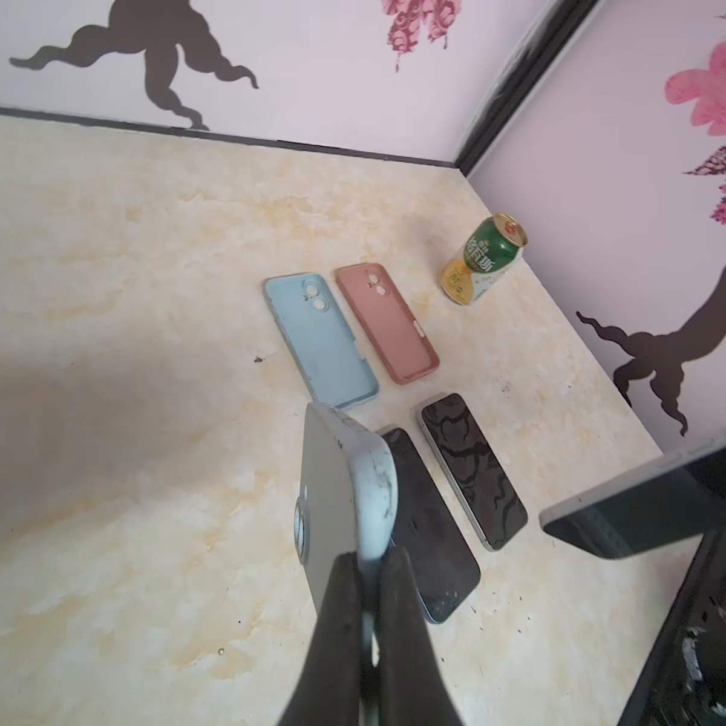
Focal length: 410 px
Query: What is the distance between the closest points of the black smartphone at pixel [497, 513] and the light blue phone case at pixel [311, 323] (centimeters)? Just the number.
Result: 5.5
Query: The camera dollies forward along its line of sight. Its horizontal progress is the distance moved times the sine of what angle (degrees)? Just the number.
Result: 43
